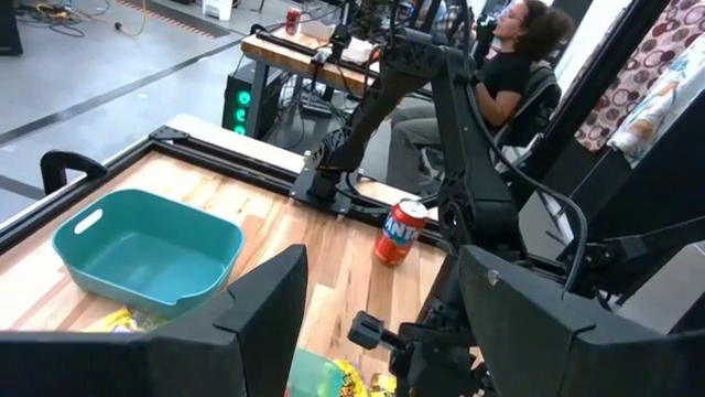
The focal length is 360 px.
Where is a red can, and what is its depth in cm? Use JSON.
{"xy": [404, 222], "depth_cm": 62.0}
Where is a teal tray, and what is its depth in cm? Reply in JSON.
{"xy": [148, 251], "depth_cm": 53.4}
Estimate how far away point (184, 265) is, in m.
0.536
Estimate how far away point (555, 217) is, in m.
3.011
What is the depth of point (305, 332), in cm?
51.2
